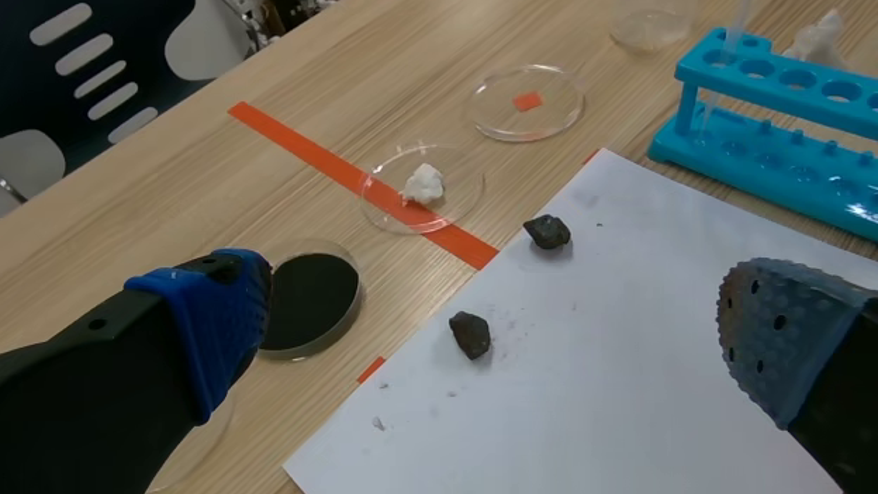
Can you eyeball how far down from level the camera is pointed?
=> 49 degrees.
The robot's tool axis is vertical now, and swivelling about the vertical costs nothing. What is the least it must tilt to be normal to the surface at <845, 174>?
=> 1 degree.
